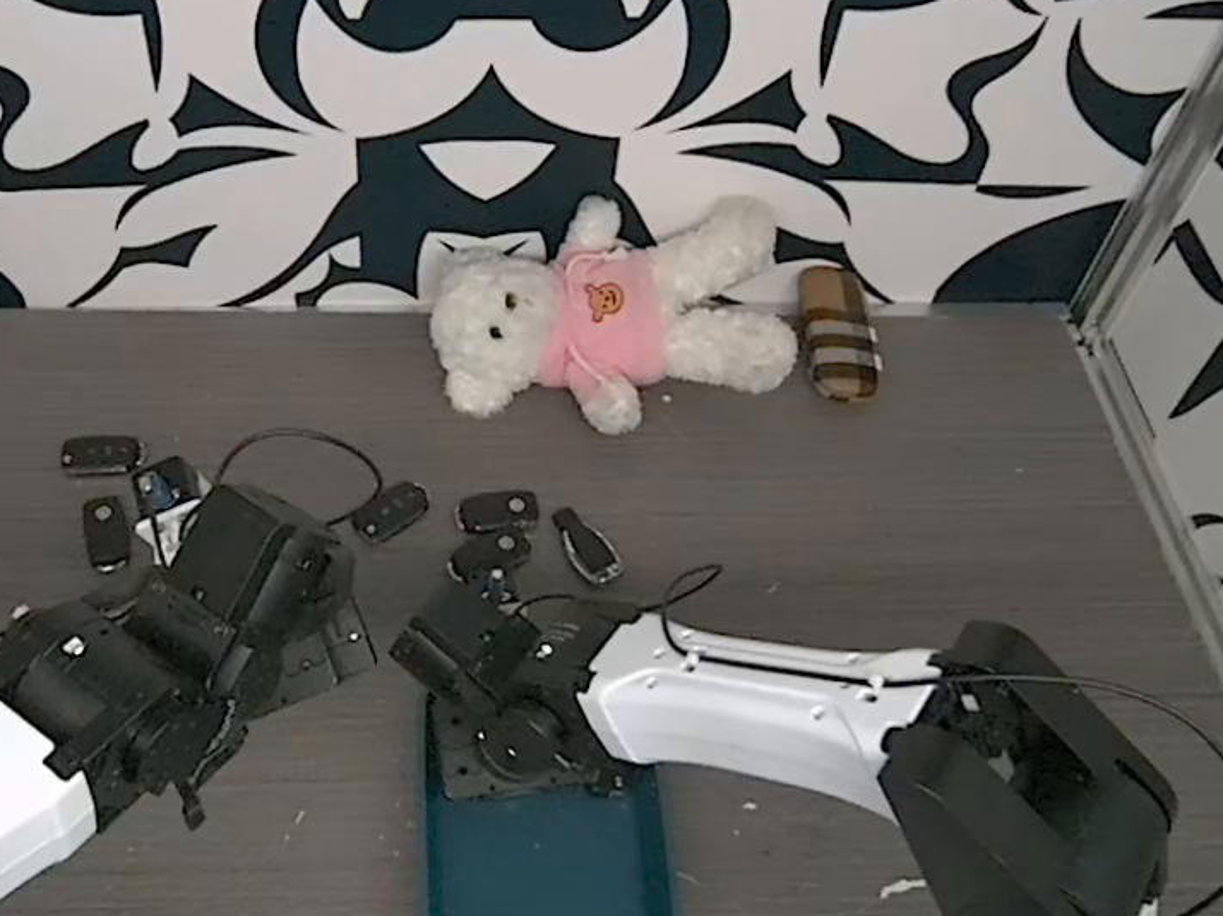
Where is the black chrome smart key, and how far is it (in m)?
(586, 545), 1.051 m
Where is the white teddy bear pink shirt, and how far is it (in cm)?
(608, 319), 111.2 cm
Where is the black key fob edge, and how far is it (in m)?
(478, 514), 1.065 m
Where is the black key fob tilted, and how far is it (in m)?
(386, 512), 1.063 m
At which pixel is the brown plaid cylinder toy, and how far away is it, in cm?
(843, 350), 116.0 cm
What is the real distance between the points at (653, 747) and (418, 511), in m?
0.462
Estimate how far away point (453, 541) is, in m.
1.061
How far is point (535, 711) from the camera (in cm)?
67.4
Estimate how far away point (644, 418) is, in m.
1.111
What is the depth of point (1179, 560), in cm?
110.5
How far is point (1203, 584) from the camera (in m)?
1.102
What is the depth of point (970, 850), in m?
0.492
